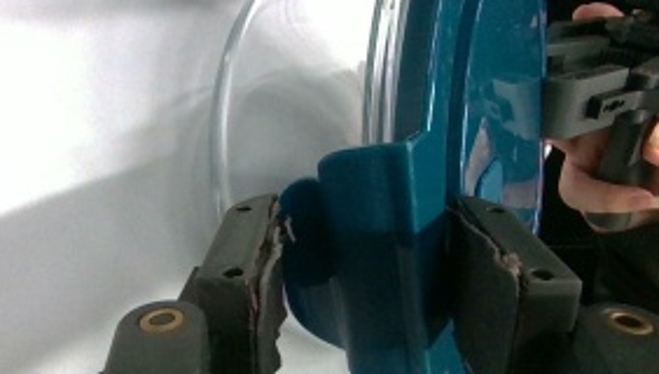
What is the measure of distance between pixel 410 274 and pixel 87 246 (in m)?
0.08

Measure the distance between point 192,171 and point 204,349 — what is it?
0.10 meters

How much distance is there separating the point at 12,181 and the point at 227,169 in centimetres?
6.8

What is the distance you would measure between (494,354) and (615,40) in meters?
0.24

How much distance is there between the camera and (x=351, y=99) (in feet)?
0.81

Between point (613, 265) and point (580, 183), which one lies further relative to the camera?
point (613, 265)

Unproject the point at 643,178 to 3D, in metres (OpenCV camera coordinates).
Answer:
(0.173, -0.004, 0.283)

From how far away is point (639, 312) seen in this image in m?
0.07

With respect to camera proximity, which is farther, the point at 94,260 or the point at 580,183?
the point at 580,183

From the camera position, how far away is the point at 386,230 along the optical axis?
0.09 m

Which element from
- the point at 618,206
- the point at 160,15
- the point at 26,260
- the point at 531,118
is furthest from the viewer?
the point at 618,206

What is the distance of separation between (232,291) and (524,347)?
4.2 centimetres

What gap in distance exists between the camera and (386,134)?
101mm

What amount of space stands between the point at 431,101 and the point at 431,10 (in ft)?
0.06

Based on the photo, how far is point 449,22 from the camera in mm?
103

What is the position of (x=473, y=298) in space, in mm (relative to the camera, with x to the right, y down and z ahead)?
(25, 19, 88)

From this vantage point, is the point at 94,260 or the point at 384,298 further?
the point at 94,260

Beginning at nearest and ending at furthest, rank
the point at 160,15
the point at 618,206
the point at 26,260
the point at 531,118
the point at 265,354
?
the point at 265,354 → the point at 26,260 → the point at 160,15 → the point at 531,118 → the point at 618,206

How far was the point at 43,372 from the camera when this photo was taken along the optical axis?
10.9cm

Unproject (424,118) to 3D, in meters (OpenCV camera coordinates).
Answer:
(0.017, -0.013, 0.095)

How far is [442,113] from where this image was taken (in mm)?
99

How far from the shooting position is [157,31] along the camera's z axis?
16.4 cm

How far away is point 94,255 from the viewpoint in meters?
0.13
